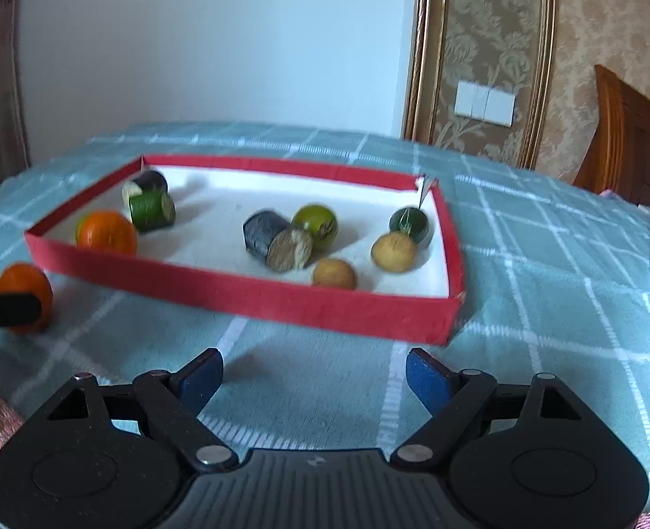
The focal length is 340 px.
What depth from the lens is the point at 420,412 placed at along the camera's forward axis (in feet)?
0.478

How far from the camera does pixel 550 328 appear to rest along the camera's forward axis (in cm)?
20.0

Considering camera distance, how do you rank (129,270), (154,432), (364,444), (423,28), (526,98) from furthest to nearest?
(526,98)
(423,28)
(129,270)
(364,444)
(154,432)

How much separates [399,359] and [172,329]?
0.127 metres

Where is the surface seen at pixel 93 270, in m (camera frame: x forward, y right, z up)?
(0.191, -0.154, -0.003)

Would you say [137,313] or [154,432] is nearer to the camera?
[154,432]

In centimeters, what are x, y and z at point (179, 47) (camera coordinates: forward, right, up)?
(73.1, -38.7, 59.1)

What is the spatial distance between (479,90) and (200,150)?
689 millimetres

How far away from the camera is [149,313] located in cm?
18.6

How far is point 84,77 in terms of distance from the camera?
28.85 inches

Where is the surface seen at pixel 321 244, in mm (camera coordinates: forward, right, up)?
(240, -3, 14)

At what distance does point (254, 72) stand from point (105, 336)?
83.0 centimetres

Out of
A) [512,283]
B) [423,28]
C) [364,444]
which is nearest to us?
[364,444]

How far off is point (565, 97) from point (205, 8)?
1.058 metres

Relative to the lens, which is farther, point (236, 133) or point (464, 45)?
point (464, 45)

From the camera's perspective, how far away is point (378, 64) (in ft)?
2.543

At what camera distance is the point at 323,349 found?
0.580ft

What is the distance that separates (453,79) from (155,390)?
2.893 ft

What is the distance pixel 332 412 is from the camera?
145mm

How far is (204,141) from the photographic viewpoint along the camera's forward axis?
0.519 meters

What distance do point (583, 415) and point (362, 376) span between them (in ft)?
0.375

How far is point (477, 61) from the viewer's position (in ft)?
2.249

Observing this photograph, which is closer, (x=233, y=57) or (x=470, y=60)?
(x=470, y=60)
